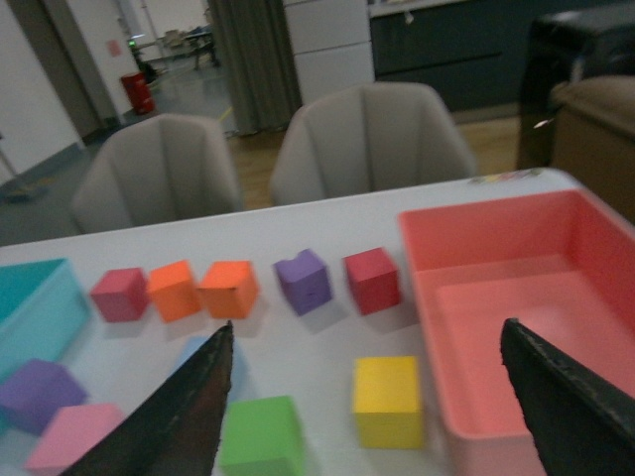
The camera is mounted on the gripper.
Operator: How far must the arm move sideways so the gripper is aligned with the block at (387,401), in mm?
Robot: right: 54
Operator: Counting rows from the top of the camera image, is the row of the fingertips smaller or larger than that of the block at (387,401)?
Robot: smaller
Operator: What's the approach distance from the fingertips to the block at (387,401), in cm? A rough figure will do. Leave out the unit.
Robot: 16
